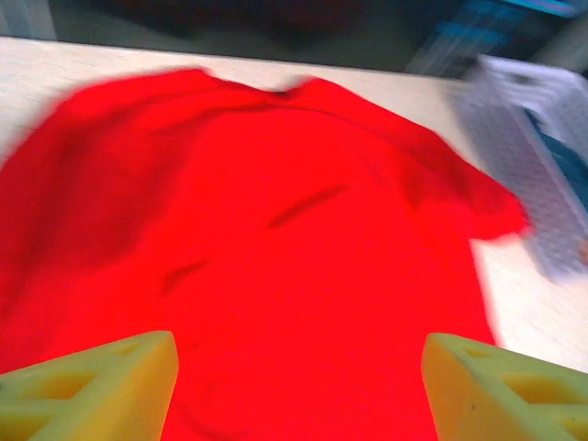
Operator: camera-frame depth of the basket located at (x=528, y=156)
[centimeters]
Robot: 47.7cm.
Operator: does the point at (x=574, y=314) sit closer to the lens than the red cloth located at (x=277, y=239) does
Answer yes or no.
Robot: No.
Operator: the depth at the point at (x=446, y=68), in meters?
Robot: 0.580m.
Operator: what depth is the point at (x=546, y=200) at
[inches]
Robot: 18.2in.
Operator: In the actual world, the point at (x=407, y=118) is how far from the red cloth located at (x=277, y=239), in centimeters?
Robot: 30.7cm.
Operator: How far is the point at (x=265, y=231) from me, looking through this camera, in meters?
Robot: 0.335m.
